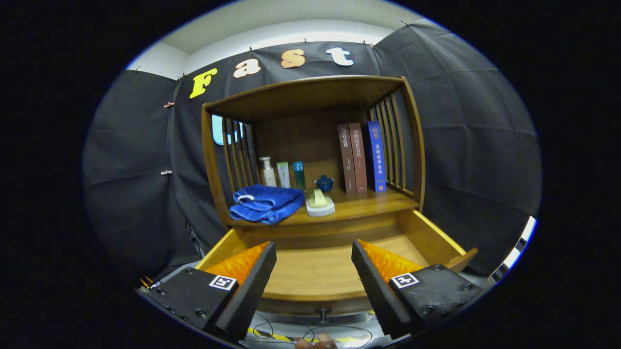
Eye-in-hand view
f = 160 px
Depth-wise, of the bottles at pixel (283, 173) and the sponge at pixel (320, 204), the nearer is the sponge.
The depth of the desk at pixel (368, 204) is 16.5 inches.
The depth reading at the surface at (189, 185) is 39.5 inches.
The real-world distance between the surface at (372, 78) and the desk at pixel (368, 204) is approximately 14.9 inches.
